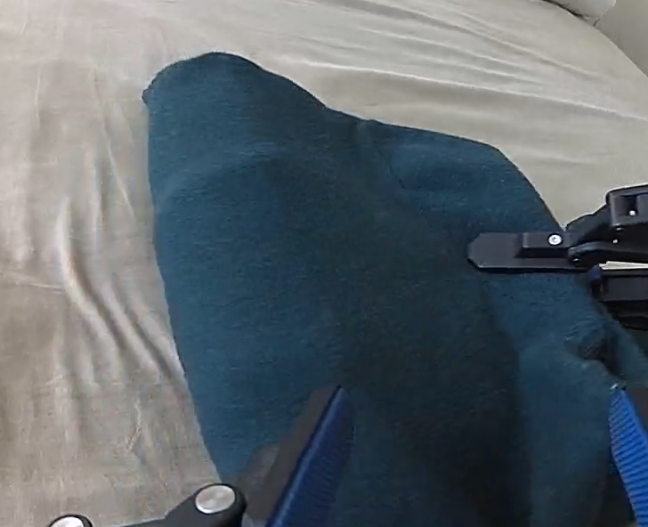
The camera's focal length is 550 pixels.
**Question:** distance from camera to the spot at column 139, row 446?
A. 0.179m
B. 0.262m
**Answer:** A

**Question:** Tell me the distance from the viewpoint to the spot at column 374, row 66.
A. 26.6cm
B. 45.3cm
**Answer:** B

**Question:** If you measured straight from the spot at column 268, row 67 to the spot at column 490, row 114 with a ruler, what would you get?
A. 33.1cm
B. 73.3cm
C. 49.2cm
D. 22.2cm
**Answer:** D

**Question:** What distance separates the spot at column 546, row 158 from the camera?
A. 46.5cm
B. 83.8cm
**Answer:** A

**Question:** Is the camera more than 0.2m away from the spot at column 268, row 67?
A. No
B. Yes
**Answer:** B

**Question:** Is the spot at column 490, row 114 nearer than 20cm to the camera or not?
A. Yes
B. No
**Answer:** B

